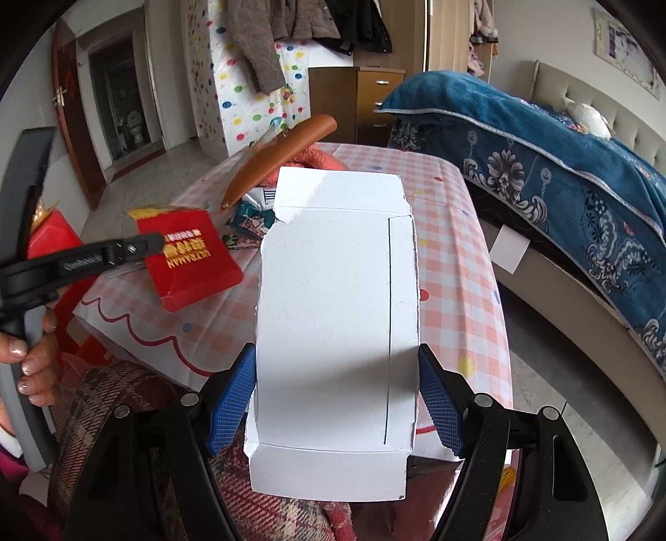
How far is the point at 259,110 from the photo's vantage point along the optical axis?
1.204 meters

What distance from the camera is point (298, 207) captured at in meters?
0.127

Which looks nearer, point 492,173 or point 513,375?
point 492,173

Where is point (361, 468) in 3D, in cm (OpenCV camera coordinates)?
(1.1, 7.9, 8.8)

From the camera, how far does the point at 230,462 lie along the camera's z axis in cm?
10.9

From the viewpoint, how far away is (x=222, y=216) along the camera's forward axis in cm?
27.9

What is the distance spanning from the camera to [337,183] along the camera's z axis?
130mm

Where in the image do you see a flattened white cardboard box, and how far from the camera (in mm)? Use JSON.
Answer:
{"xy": [333, 316], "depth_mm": 111}

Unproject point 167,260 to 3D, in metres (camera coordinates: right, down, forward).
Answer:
(-0.130, -0.018, 0.167)

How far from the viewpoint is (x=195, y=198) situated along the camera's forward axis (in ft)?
1.055

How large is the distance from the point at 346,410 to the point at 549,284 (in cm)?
61.3

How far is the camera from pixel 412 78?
1.389ft

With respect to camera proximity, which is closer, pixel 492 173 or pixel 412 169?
pixel 412 169

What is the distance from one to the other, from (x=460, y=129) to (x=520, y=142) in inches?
5.94

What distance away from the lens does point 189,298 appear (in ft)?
0.564

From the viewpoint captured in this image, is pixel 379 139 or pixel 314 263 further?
pixel 379 139

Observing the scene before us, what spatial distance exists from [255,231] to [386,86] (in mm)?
1448

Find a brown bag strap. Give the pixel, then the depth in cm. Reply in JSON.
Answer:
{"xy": [275, 154], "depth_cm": 22.0}

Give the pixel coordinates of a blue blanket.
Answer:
(562,179)

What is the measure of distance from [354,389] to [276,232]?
0.082m
